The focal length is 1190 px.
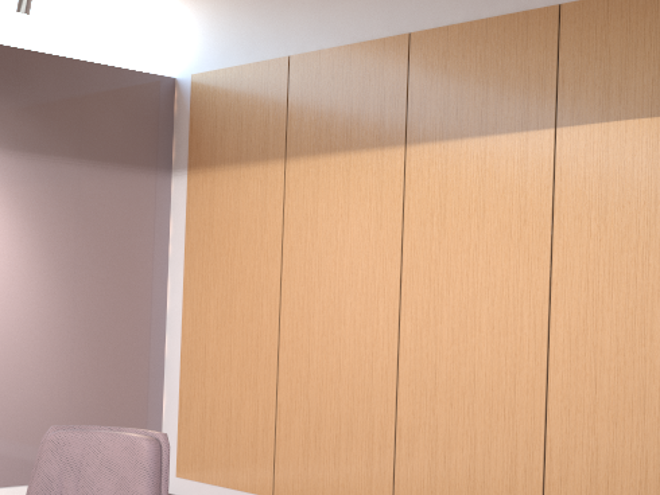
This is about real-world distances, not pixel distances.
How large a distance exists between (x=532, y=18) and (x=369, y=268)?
1791 millimetres

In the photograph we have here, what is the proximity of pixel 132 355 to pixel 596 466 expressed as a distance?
380 cm

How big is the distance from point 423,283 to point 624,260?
1.36 metres

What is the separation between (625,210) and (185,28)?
4.07m

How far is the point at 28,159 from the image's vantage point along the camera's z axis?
803 cm

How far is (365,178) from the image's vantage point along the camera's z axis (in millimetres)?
7321

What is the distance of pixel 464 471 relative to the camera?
6.61 metres

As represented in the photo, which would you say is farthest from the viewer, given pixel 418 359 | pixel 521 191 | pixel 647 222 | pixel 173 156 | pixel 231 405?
pixel 173 156

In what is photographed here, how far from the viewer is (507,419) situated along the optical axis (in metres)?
6.41

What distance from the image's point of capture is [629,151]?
5.95 meters

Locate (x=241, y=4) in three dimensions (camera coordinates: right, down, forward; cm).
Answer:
(-61, -168, 833)

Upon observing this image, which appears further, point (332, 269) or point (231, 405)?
point (231, 405)

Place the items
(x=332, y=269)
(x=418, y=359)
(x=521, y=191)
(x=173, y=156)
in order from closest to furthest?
(x=521, y=191)
(x=418, y=359)
(x=332, y=269)
(x=173, y=156)

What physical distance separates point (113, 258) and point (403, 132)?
2509 mm

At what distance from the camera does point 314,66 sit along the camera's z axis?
7.72 meters

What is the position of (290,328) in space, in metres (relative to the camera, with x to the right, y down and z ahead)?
(-0.26, 0.53, 7.75)

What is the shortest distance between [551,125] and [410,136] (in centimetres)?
102

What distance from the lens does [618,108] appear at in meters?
6.02

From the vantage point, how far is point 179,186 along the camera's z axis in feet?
28.7

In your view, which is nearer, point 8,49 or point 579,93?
point 579,93

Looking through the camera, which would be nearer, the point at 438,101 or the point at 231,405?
the point at 438,101

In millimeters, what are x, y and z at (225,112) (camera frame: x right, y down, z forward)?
(-727, -942, 8385)

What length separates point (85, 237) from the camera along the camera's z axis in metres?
8.32
